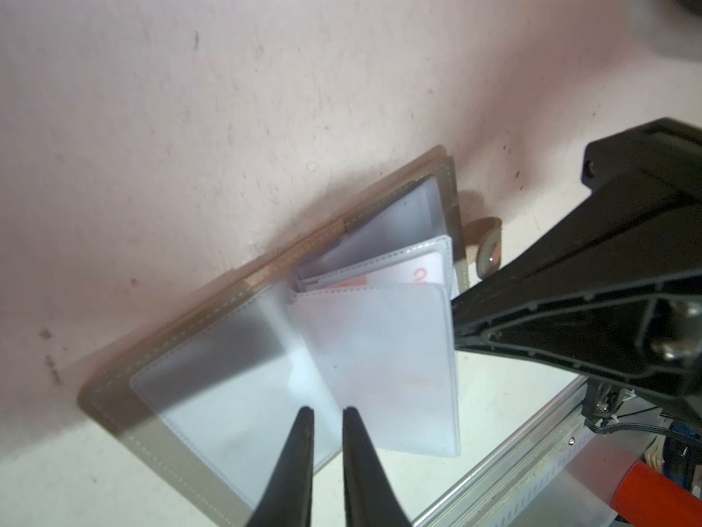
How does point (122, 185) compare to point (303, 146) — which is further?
point (303, 146)

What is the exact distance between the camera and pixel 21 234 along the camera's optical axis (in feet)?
0.221

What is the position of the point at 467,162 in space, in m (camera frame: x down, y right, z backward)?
(-0.045, 0.054, -0.144)

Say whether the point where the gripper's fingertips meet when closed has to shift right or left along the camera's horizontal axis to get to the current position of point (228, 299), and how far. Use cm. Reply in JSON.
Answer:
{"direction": "left", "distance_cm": 3.5}

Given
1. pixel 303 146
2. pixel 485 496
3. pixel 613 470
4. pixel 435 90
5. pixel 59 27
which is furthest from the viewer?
pixel 613 470

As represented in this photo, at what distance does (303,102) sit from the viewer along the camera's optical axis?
0.094m

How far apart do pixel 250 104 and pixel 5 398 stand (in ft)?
0.346

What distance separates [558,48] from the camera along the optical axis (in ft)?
0.511

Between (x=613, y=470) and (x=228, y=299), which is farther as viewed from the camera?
(x=613, y=470)

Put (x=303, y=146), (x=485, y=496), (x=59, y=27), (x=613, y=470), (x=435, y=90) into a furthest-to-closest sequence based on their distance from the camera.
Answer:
(x=613, y=470) > (x=485, y=496) > (x=435, y=90) > (x=303, y=146) > (x=59, y=27)

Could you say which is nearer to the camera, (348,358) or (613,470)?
(348,358)

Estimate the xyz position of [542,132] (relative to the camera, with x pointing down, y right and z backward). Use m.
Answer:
(-0.067, 0.104, -0.169)

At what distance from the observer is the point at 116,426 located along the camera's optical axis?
94 mm

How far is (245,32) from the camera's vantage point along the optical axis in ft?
0.264

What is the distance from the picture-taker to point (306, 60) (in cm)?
9.1

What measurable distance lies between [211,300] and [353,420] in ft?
0.193

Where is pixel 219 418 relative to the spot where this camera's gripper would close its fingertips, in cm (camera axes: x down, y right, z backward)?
(0.8, -4.4, -2.0)

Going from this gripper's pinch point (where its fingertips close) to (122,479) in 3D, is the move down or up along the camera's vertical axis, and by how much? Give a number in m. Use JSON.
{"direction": "down", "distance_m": 0.023}

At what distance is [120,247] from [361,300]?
0.242 ft

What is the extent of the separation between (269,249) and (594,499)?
2.317 feet

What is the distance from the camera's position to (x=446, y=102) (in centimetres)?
12.6

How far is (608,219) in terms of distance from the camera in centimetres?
10.4

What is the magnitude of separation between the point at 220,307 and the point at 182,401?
0.037 m

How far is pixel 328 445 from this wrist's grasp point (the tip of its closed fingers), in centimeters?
7.0

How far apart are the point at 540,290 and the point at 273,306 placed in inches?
3.67

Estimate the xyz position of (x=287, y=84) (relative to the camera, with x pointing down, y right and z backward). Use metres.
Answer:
(-0.052, -0.020, -0.090)

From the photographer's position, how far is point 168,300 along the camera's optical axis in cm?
9.1
